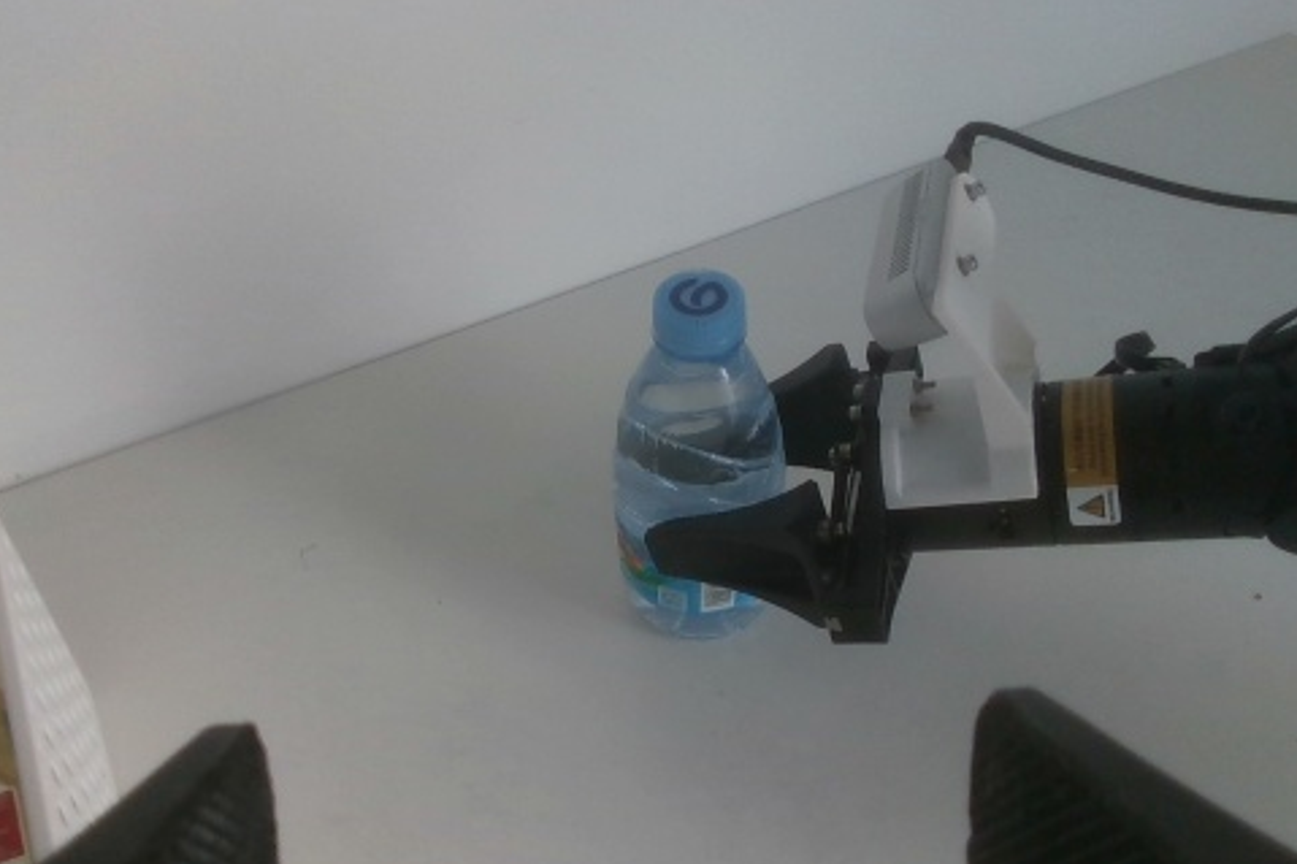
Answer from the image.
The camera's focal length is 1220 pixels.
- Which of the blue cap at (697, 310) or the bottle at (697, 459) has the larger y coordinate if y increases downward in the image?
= the bottle
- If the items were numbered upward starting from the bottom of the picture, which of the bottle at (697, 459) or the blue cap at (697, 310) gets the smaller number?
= the bottle
